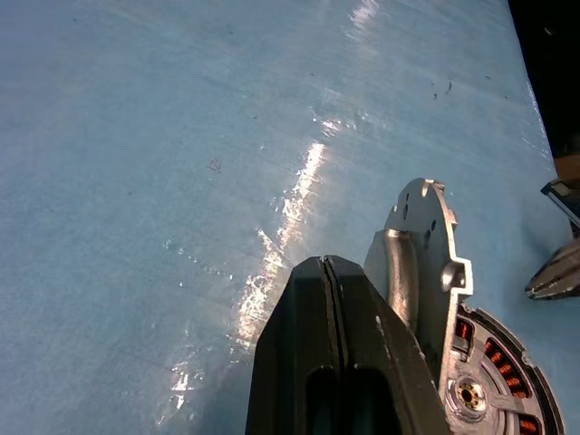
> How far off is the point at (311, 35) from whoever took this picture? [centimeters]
About 33.4 centimeters
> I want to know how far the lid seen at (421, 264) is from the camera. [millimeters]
About 99 millimeters
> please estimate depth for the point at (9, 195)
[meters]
About 0.188 meters
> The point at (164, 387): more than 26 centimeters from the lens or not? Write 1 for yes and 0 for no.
0
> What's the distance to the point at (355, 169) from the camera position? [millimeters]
About 268 millimeters
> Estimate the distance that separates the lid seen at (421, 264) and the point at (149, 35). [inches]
About 11.1 inches
